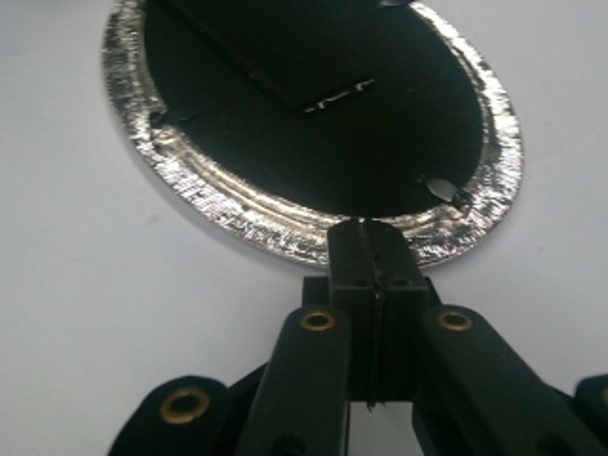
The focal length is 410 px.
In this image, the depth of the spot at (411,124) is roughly 136 mm.
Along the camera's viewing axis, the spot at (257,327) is 108 mm out.
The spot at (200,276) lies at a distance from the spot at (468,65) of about 125 mm.
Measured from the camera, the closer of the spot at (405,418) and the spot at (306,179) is the spot at (405,418).
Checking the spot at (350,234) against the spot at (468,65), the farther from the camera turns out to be the spot at (468,65).
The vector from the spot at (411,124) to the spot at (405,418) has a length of 93 mm.
